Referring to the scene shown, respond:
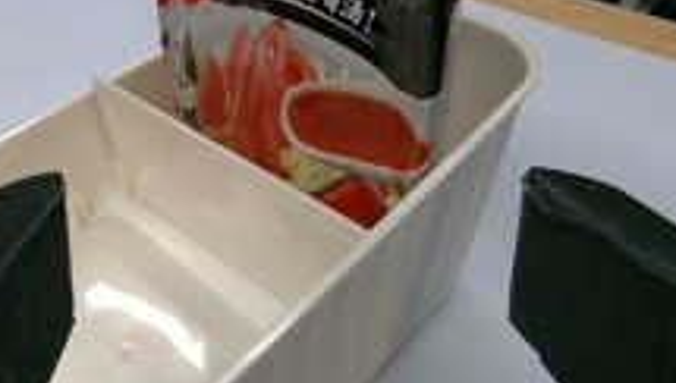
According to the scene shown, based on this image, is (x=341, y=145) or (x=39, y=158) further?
(x=39, y=158)

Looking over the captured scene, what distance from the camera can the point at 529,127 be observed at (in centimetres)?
32.3

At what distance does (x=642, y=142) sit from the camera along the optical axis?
0.318 m

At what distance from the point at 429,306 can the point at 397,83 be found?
0.090 meters

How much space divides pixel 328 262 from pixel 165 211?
86mm

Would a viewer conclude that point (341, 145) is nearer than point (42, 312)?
No

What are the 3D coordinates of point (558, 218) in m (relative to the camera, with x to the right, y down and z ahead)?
(0.027, 0.003, 0.092)

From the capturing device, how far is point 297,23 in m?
0.183

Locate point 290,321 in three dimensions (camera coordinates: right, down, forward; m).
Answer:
(-0.009, 0.024, 0.130)

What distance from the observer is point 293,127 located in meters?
0.196

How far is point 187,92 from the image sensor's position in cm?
24.5

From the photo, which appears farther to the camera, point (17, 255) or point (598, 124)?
point (598, 124)

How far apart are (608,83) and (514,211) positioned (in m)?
0.107

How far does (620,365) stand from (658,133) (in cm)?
26.7

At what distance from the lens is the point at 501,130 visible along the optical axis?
0.184m

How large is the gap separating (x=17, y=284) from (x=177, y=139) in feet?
0.497

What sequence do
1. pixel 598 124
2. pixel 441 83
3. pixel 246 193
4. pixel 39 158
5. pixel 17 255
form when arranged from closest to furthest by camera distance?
pixel 17 255, pixel 441 83, pixel 246 193, pixel 39 158, pixel 598 124

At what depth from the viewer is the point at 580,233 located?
8.8 centimetres

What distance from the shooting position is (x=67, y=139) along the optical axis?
0.241 meters

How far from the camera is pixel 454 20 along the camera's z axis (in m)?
0.149

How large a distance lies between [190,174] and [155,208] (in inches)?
1.52

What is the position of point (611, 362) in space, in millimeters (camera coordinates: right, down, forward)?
(31, 20, 85)

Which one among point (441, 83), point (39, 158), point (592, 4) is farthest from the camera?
point (592, 4)
